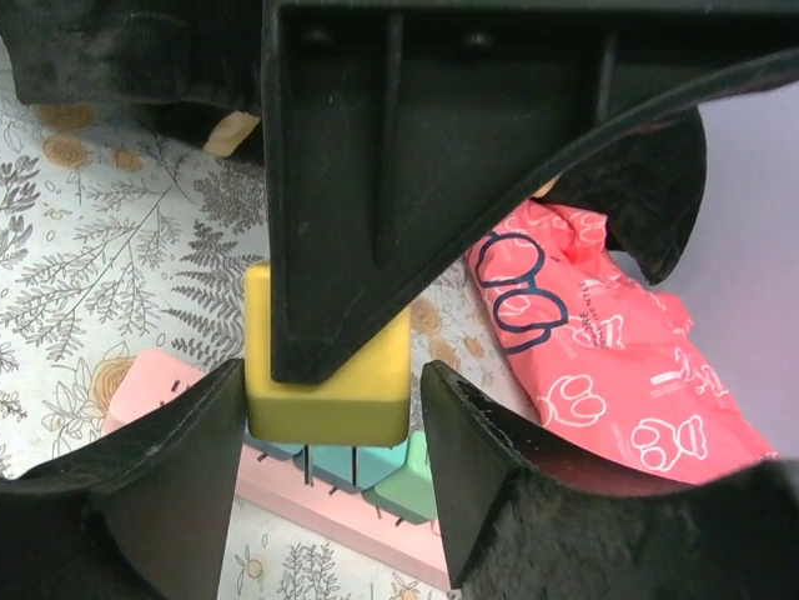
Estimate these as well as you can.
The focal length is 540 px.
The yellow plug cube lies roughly two centimetres from the fingertips.
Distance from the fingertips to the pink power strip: fifteen centimetres.
